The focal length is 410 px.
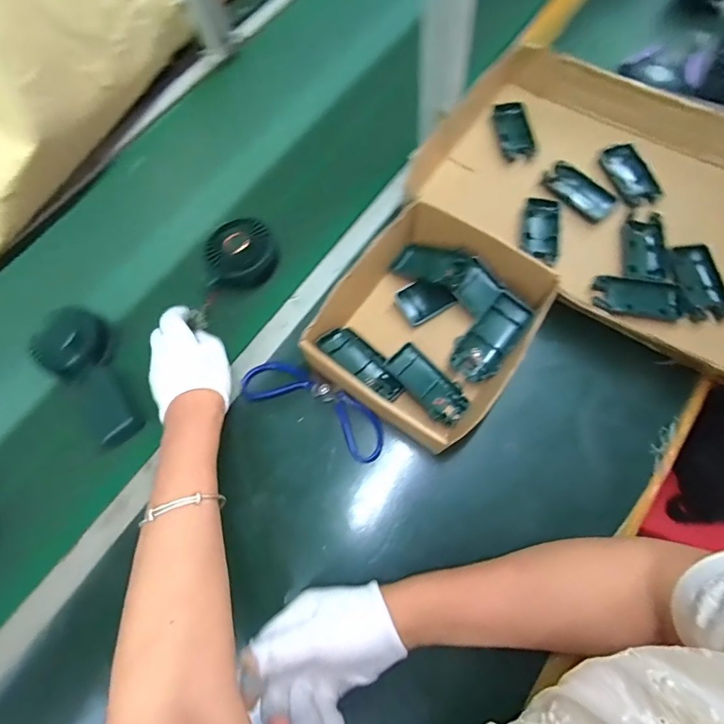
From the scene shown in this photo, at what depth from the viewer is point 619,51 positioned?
2.359 ft

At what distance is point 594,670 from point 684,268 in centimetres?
41.8

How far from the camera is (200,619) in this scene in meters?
0.280

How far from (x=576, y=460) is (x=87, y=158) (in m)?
0.757

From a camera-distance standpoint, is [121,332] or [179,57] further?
[179,57]

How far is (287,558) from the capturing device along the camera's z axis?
0.406 metres

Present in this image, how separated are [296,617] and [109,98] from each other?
71.4 cm

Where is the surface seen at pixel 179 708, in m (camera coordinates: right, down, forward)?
(-0.108, 0.205, 0.239)

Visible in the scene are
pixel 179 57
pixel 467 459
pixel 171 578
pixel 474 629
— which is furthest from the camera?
pixel 179 57

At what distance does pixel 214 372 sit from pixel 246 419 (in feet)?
0.249

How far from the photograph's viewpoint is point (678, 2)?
2.004 feet

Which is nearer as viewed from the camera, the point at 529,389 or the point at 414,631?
the point at 414,631

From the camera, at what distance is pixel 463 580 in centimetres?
35.5

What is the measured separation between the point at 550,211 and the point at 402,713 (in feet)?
1.761

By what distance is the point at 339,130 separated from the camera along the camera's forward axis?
1.852 feet

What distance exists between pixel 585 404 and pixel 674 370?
10.5 cm

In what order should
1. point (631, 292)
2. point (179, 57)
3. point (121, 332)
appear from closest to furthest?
point (631, 292) < point (121, 332) < point (179, 57)

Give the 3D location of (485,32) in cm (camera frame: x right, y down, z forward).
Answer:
(25.4, -67.5, 83.1)

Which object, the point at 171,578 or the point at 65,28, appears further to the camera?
the point at 65,28

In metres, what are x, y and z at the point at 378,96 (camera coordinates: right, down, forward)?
(0.022, -0.358, 0.547)

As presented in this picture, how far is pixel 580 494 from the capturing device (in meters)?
0.391

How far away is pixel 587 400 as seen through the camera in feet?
1.414

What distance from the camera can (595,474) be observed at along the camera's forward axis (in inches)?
15.74
